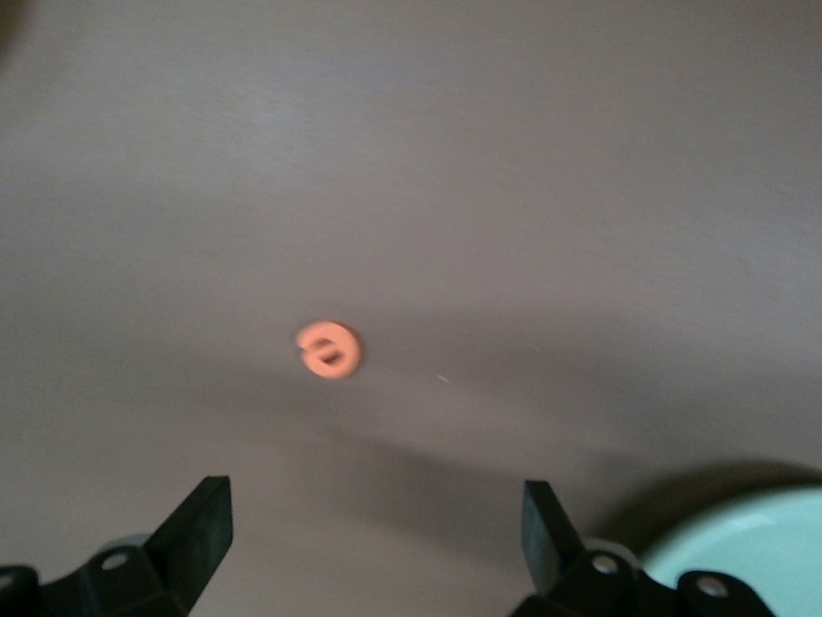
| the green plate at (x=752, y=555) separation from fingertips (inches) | 7.3 |
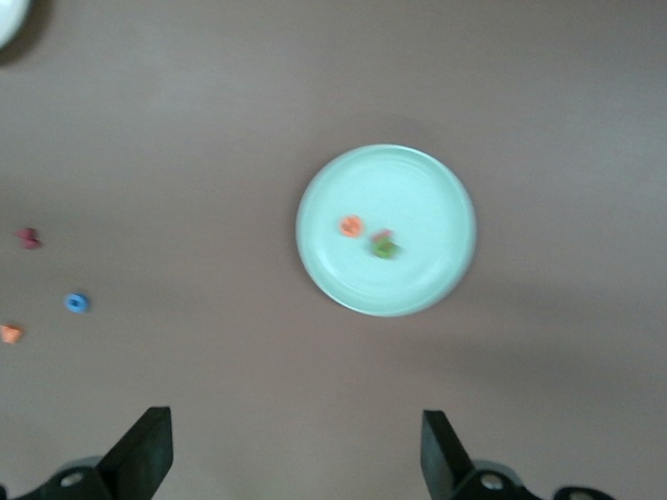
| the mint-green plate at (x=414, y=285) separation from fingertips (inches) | 14.5 |
